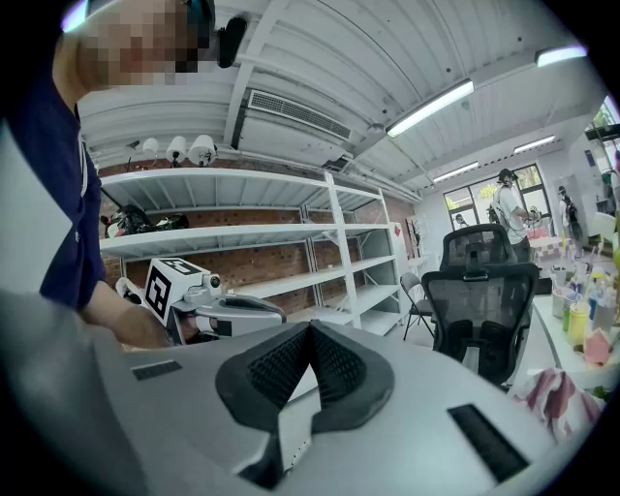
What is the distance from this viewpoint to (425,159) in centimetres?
247.5

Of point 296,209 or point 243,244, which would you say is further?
point 296,209

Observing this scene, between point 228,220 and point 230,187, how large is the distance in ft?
1.461

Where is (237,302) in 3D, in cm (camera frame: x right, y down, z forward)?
(-10.8, 8.0, 19.4)

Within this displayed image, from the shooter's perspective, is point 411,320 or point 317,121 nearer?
point 317,121

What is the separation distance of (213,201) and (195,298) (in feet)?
4.472

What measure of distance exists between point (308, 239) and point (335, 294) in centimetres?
84.7

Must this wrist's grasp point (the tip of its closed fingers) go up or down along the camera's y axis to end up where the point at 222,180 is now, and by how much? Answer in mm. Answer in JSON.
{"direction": "up", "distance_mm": 549}

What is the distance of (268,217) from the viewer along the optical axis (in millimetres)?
1628

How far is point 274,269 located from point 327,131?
1.690m

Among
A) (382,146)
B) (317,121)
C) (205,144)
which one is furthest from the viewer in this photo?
(382,146)

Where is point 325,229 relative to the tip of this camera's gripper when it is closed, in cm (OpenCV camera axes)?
(12.8, -21.3, 111.4)

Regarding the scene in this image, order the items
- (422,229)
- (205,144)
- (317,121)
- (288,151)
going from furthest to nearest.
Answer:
(422,229)
(288,151)
(317,121)
(205,144)

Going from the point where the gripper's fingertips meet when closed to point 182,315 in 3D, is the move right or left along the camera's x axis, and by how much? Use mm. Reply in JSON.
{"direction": "left", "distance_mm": 157}

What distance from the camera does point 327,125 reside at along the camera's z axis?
136.8cm

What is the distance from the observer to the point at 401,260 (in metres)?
1.940

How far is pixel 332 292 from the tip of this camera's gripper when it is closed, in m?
1.924

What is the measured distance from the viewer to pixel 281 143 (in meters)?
1.481

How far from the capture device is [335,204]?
1346mm

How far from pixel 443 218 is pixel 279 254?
540.5 centimetres

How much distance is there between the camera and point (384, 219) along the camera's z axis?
1.877 metres

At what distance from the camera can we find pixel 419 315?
1.249 m

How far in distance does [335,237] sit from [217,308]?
54.19 inches

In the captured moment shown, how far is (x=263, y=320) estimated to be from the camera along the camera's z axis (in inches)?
6.28

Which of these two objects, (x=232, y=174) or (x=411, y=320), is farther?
(x=411, y=320)

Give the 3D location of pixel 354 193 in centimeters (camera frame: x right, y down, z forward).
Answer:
(47.2, -61.0, 154.0)

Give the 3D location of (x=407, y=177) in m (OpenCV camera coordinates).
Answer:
(2.379, -1.751, 3.063)
